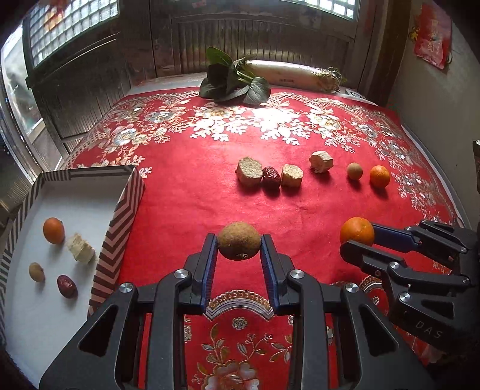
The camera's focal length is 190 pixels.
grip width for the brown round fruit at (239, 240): 2.7cm.
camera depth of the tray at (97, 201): 18.6cm.
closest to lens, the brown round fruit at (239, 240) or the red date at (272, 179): The brown round fruit.
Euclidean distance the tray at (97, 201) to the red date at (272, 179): 21.8cm.
